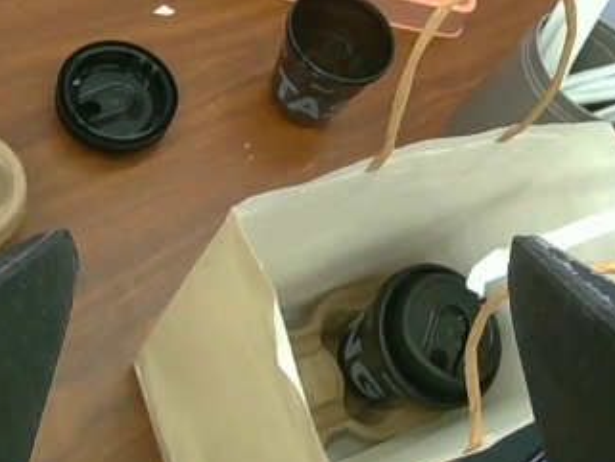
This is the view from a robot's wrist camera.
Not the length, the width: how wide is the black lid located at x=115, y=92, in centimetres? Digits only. 8.8
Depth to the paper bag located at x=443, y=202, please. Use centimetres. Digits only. 41.7
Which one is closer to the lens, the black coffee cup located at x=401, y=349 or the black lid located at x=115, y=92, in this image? black coffee cup
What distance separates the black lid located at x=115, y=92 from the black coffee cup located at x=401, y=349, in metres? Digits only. 0.294
